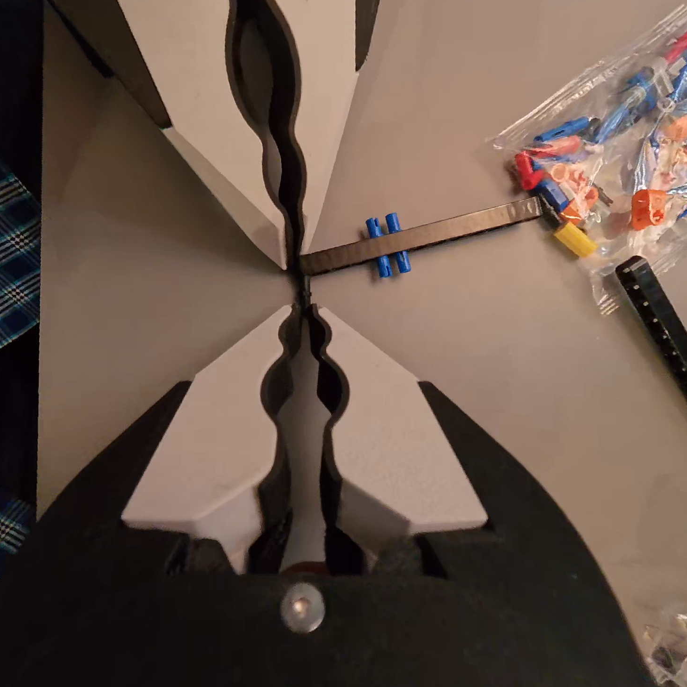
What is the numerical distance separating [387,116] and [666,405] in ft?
0.563

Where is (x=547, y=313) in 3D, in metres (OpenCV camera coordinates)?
(0.085, -0.013, 0.171)

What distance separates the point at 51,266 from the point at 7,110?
8.6 cm

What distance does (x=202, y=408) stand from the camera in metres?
0.083

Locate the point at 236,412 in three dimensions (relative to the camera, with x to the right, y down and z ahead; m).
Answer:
(-0.025, 0.016, 0.083)

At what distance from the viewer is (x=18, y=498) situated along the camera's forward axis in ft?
0.555

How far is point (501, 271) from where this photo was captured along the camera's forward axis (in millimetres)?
169

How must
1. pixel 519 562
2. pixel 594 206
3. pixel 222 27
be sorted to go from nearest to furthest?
1. pixel 519 562
2. pixel 222 27
3. pixel 594 206

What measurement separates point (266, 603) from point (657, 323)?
0.191 metres

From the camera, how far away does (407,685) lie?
4.4cm

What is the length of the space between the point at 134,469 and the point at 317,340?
0.069 meters

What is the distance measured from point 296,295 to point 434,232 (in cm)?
6.2

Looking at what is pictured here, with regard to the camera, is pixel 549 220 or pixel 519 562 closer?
pixel 519 562

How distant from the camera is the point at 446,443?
8.0 centimetres

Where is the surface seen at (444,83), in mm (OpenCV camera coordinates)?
(41, -111, 168)

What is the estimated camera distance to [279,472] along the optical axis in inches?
2.82

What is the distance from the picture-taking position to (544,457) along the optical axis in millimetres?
168

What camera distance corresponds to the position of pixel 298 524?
0.492ft

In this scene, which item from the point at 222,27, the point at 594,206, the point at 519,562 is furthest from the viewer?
the point at 594,206

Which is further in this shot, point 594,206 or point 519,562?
point 594,206

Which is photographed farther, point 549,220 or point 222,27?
point 549,220

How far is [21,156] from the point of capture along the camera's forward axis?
0.537 feet

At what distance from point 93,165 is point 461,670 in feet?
0.608
